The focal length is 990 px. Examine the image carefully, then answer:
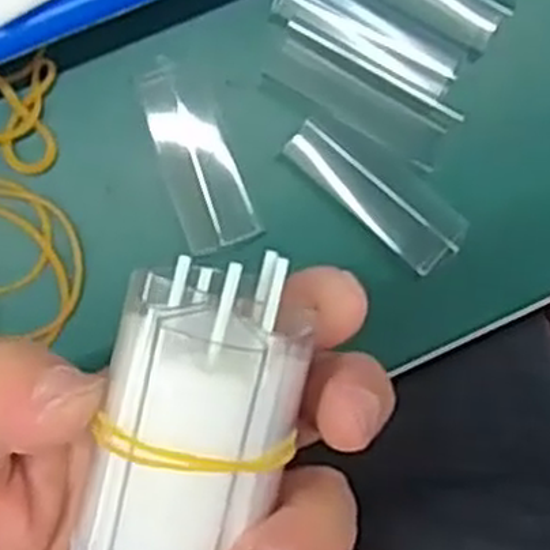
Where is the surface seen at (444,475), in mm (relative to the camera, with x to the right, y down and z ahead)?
(74, 87, 447)

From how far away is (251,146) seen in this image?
278 mm

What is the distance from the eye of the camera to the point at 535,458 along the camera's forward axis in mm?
459

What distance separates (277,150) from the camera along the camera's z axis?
0.278 metres

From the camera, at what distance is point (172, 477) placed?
7.42 inches

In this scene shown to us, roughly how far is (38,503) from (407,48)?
155 millimetres

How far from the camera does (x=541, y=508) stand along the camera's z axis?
44.5 centimetres

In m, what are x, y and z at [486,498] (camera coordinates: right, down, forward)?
(0.092, 0.097, 0.444)

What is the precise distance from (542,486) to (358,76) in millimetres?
249

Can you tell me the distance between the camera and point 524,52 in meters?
0.279

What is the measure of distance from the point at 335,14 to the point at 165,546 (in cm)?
15.4

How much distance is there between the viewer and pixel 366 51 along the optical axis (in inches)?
10.84

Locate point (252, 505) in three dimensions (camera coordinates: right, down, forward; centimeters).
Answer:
(-0.4, 4.4, 19.4)

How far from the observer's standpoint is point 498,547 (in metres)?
0.433

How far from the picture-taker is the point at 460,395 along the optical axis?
0.465 metres
